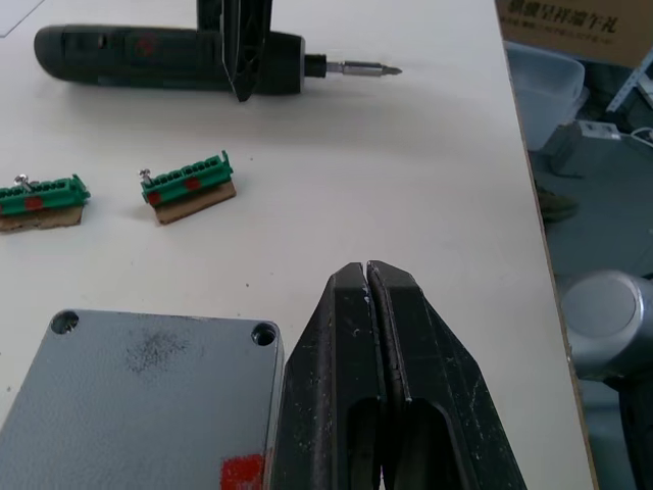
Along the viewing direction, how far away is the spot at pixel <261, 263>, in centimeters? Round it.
20 centimeters
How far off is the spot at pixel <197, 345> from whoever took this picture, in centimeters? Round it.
12 centimeters
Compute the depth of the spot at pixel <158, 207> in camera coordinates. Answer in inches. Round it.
8 inches
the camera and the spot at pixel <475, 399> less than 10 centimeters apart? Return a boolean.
true
